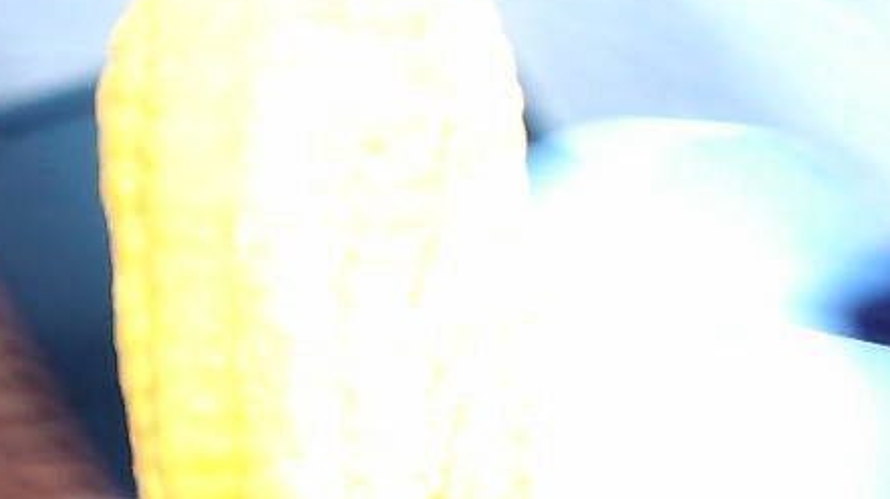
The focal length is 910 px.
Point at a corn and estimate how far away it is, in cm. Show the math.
Position in the image: (313, 133)
Endpoints: (121, 358), (518, 349)
Size in the image = sqrt((518 - 121)**2 + (358 - 349)**2) = 397 px
Real size ~ 3.9 cm
Distance from the camera = focal length * real size / size in the image = 910 * 3.9 / 397 = 8.9 cm
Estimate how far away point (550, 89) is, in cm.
48.2
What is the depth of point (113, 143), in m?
0.088
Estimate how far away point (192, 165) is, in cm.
8.2
